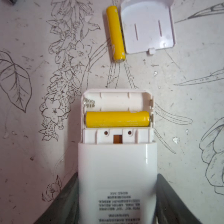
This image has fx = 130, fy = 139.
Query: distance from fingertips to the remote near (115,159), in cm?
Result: It's 2.6 cm.
